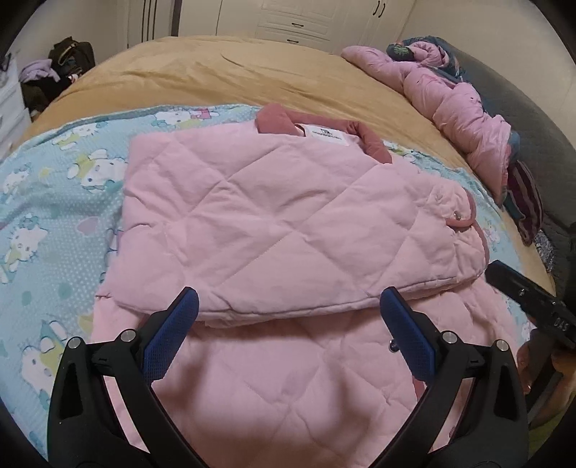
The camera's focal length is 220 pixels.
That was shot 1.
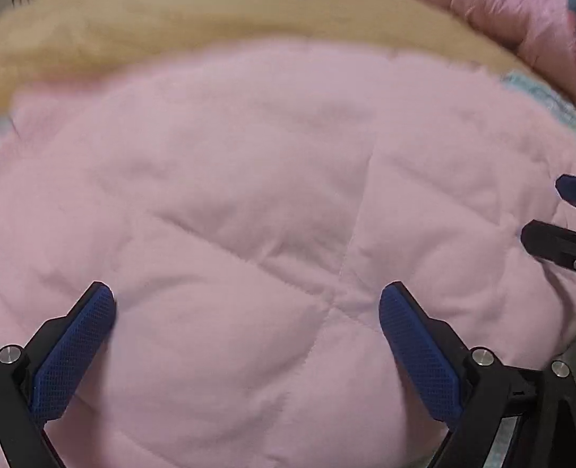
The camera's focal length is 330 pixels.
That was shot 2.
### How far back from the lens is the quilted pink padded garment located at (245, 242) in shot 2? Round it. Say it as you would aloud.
five inches

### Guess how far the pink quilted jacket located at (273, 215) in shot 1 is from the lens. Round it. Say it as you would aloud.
seven inches

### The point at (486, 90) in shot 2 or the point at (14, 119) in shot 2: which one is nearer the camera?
the point at (14, 119) in shot 2

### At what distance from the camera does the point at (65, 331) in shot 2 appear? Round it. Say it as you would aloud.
three inches

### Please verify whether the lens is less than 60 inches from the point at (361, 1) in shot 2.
yes

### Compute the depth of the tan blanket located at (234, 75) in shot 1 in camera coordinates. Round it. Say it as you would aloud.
nineteen inches

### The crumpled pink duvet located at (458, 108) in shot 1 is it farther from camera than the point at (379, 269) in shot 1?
yes

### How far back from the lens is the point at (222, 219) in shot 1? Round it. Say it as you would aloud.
six inches

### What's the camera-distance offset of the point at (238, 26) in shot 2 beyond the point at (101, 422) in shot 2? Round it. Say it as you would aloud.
fifteen inches

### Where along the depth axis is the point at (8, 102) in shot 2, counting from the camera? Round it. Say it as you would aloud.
twelve inches

